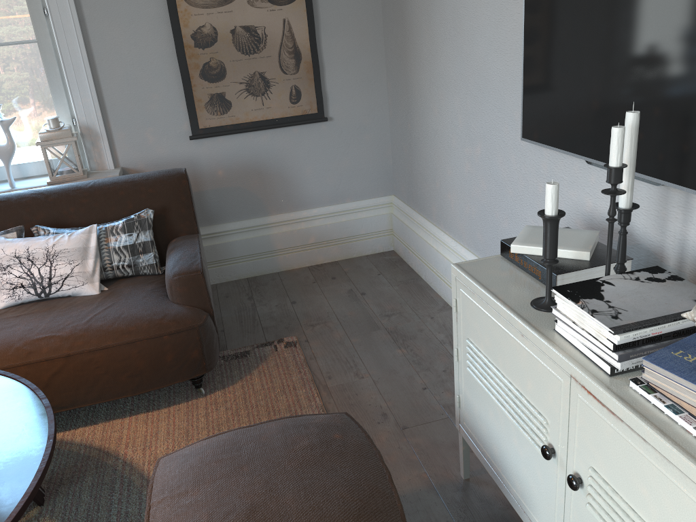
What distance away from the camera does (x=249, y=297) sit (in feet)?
11.3

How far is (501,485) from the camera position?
165cm

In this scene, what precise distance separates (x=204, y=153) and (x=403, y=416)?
1.93 metres

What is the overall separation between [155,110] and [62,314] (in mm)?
1355

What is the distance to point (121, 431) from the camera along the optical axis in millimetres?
2363

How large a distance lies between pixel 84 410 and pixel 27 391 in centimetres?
78

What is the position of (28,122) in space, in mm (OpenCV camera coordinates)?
(-1683, -707, 3172)

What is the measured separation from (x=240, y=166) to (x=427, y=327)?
1.45m

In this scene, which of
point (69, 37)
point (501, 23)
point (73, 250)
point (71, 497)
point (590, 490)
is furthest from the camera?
point (69, 37)

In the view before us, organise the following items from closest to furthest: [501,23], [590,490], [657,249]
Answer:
[590,490] < [657,249] < [501,23]

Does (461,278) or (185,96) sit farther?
(185,96)

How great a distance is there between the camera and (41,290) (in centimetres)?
249

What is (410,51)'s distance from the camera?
3.10 meters

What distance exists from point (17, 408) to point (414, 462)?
49.2 inches

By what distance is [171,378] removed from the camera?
238cm

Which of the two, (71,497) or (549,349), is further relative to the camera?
(71,497)

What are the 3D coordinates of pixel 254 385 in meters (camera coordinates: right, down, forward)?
(-0.40, 0.55, 2.58)

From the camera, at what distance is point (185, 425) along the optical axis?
2359mm

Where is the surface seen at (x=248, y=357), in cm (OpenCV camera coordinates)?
(-46, 47, 279)

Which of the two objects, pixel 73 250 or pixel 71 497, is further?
pixel 73 250

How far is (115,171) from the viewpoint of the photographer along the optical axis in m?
3.22

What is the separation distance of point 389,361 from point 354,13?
6.45 ft

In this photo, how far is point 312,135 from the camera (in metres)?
3.55
